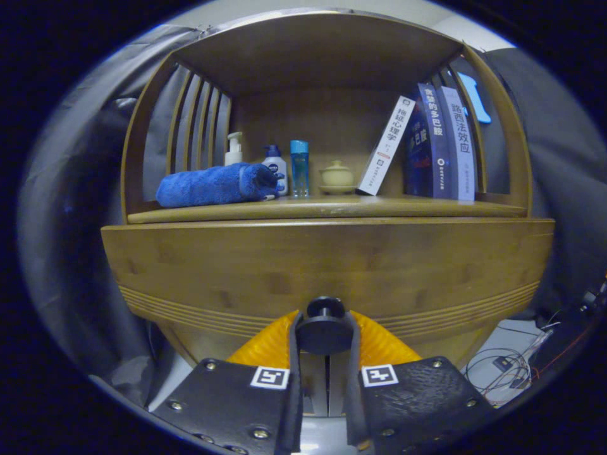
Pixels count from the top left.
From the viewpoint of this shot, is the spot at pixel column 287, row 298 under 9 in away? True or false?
True
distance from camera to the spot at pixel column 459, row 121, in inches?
9.1 in
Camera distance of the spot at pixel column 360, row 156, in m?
0.501 m
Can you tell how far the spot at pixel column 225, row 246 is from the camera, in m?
0.171 m
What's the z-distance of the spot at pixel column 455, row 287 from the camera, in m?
0.154 m
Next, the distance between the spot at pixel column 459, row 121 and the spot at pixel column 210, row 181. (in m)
0.405 m
